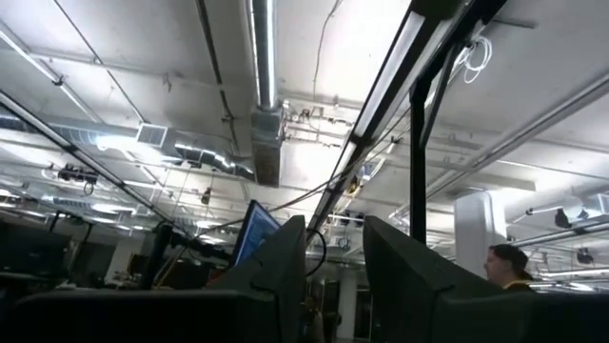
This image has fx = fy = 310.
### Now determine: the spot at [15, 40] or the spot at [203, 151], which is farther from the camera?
the spot at [203, 151]

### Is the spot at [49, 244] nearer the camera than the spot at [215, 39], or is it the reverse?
the spot at [215, 39]

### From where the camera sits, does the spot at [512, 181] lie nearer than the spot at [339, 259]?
yep

